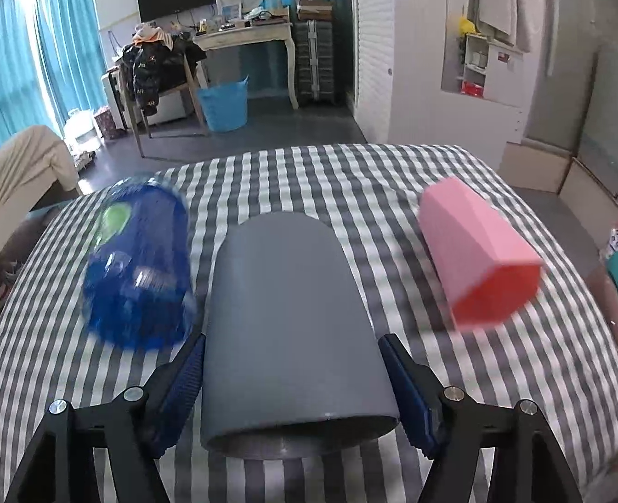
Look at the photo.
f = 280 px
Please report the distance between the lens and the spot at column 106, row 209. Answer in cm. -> 14
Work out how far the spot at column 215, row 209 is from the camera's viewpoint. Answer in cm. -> 24
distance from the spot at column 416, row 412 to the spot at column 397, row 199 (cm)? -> 20
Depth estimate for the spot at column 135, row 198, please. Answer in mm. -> 149
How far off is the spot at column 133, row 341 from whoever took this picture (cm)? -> 13
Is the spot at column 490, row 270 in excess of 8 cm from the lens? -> Yes
